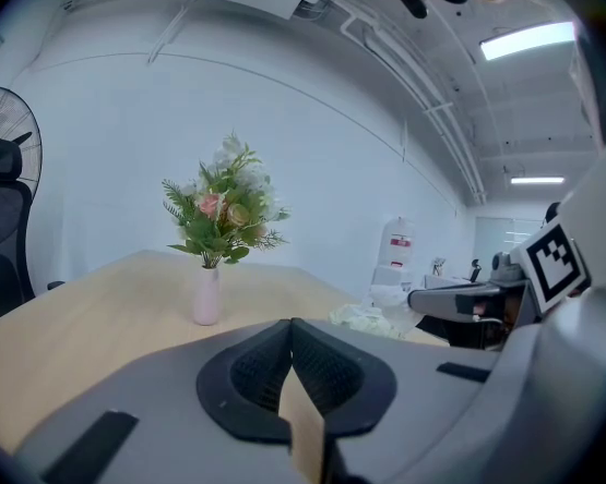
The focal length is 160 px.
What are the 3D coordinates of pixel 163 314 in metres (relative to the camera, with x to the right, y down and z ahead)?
(-0.296, 0.158, 0.265)

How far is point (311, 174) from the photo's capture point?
44.87 inches

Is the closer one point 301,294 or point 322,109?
point 301,294

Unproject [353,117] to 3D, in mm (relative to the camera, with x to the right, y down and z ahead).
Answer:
(482, -1157, 1288)

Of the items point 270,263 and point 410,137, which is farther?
point 410,137

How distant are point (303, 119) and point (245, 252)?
1.211m

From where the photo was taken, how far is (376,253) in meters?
1.541

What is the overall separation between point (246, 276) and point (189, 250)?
1.472ft

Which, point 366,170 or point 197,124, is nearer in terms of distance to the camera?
point 197,124

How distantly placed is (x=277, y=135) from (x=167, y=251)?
1.008 metres

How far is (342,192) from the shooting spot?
1.281 metres

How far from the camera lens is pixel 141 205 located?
2.176 feet

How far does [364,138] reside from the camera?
1.362 meters

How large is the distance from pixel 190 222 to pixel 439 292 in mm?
367

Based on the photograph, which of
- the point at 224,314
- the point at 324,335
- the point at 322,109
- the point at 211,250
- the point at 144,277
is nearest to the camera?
the point at 324,335

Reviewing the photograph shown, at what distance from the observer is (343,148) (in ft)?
4.113

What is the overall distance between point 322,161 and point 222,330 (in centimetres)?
122.7

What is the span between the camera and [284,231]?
1081 millimetres

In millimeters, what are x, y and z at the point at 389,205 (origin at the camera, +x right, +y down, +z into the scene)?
(890, -375, 1584)

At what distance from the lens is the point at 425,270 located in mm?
2169

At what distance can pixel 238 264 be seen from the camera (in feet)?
2.915

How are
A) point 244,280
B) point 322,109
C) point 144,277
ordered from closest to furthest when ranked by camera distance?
point 144,277, point 244,280, point 322,109

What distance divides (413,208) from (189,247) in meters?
2.261
